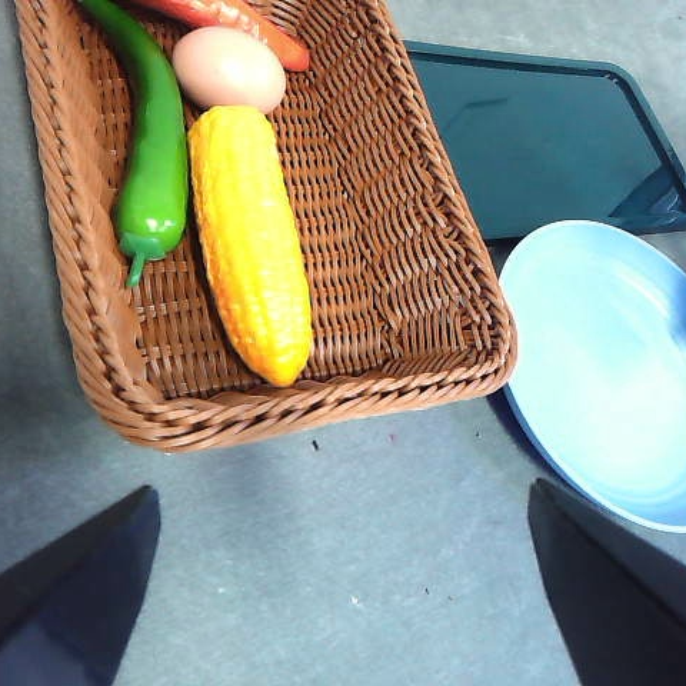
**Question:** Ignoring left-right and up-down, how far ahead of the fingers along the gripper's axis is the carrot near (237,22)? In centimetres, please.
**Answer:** 28.2 cm.

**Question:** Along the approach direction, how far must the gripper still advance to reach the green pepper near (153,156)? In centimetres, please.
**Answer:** 20.1 cm.

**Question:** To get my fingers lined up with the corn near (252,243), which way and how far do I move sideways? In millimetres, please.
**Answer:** Left by 42 mm.

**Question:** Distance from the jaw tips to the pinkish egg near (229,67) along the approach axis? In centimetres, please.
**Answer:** 25.4 cm.

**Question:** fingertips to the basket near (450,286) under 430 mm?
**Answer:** Yep.

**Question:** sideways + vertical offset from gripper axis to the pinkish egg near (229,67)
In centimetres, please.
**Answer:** Left by 6.1 cm, then up by 8.7 cm.

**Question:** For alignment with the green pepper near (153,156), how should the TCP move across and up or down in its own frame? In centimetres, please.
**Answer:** Left by 8.9 cm, then up by 4.7 cm.

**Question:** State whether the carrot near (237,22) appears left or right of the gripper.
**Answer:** Left.

